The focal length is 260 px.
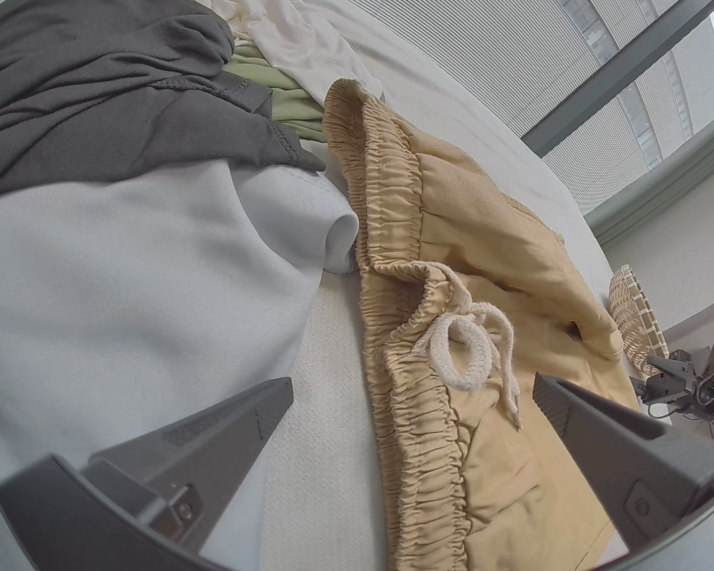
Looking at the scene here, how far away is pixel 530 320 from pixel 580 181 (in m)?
1.634

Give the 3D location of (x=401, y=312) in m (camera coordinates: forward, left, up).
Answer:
(0.127, -0.021, -0.013)

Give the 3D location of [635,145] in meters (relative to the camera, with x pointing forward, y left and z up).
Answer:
(0.822, -1.573, 0.772)

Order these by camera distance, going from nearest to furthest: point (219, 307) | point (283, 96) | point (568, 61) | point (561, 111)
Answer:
1. point (219, 307)
2. point (283, 96)
3. point (568, 61)
4. point (561, 111)

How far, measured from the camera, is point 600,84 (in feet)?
2.194

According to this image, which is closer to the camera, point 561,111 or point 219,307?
point 219,307

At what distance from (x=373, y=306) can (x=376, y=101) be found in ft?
0.393

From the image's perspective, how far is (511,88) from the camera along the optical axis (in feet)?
2.866

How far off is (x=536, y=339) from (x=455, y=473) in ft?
0.454

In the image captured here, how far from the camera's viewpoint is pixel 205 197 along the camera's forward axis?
0.089m

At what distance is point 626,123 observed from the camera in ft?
2.465

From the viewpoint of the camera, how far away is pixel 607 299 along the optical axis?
42.9cm

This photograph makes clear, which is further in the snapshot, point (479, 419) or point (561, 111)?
point (561, 111)

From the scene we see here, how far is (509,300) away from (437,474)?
123 mm

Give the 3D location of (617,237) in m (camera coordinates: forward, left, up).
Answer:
(1.270, -1.842, 0.290)

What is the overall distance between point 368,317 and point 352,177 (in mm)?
74

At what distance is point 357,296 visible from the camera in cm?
13.7

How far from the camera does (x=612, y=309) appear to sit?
1.247ft

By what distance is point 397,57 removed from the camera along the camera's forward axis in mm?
379

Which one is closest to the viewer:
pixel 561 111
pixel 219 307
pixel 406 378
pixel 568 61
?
pixel 219 307

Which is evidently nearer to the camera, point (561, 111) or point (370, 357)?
point (370, 357)

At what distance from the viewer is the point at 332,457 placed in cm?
9.6

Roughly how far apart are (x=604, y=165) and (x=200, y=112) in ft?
6.067
